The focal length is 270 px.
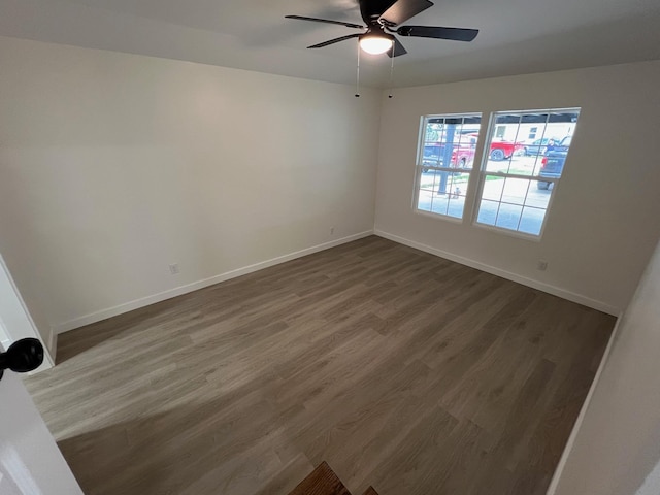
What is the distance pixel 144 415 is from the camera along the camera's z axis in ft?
5.76

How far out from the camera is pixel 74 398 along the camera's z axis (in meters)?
1.87

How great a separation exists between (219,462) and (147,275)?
6.79 ft

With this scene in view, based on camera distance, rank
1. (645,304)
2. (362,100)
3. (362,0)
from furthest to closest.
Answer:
(362,100), (362,0), (645,304)

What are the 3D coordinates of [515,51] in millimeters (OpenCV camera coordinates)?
(1522, -1615, 2238)

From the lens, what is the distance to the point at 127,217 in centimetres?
259

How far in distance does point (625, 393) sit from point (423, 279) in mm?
2768

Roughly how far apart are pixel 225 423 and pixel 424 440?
3.97ft

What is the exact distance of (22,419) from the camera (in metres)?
0.59

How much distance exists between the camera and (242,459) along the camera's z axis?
4.95 feet

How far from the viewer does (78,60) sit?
2.10 meters

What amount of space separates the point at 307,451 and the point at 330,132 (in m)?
3.54

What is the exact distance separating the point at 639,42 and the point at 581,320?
228 cm

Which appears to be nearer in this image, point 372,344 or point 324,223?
point 372,344

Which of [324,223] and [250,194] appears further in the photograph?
[324,223]

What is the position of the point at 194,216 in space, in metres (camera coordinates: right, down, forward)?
(-1.47, -0.34, 2.96)

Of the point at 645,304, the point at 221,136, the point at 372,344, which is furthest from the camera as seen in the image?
the point at 221,136

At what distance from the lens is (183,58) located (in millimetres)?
2453

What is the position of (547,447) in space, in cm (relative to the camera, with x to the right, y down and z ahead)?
(125, 115, 157)

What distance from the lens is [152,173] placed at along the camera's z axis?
8.58ft

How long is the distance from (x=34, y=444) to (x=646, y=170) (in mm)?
4042

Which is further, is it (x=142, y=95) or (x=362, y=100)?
(x=362, y=100)

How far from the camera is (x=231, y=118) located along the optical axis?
9.58 feet
